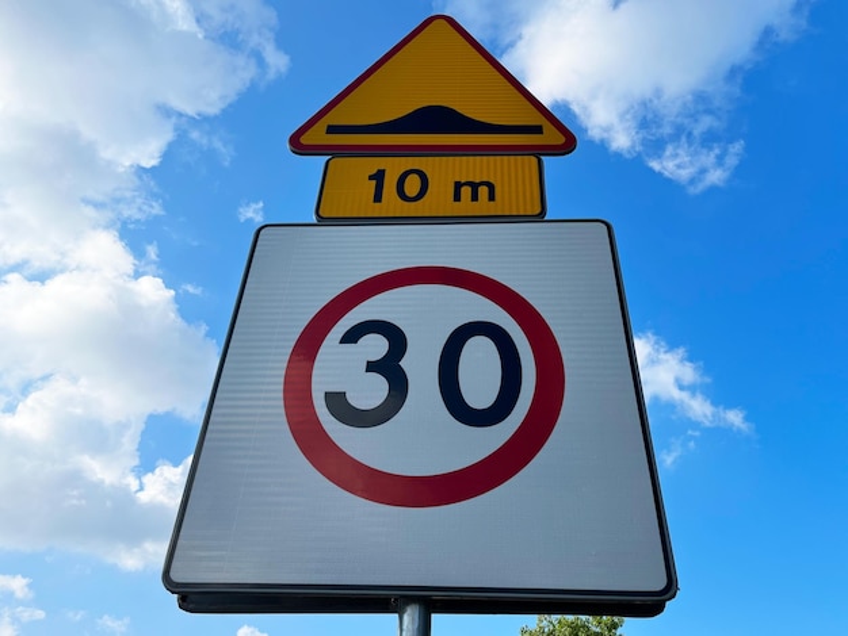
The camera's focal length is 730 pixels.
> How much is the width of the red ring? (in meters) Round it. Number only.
0.5
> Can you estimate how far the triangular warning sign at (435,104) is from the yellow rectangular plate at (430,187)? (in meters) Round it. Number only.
0.4
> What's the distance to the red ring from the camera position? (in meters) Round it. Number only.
1.3
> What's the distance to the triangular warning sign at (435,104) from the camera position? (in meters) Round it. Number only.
2.2
